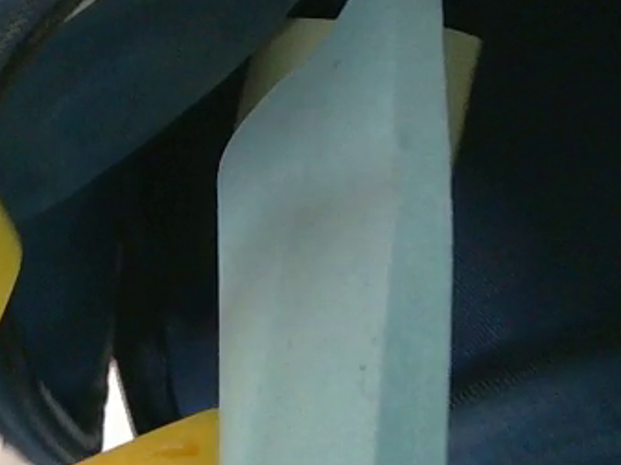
**How far does the surface at x=152, y=456 lie from the point of view of this shot in cm? Answer in JSON.**
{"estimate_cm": 7.9}

**please estimate depth for the surface at x=8, y=54
[cm] Answer in JSON.**
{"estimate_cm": 8.3}

**Tell me the distance between the surface at x=8, y=54 and the surface at x=152, y=456. [cm] Answer in JSON.**
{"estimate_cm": 4.9}

**How far into the scene is the surface at x=163, y=436, counting from the camera in cm? Answer in JSON.**
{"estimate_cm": 8.5}

**How far away does the surface at x=6, y=45 sit from the point where this was shot in cm? Answer in JSON.**
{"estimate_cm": 8.1}

**What's the as-the-crow-flies distance from the surface at x=6, y=45 to the surface at x=163, y=436 in cm? Answer in JSON.**
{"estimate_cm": 4.9}

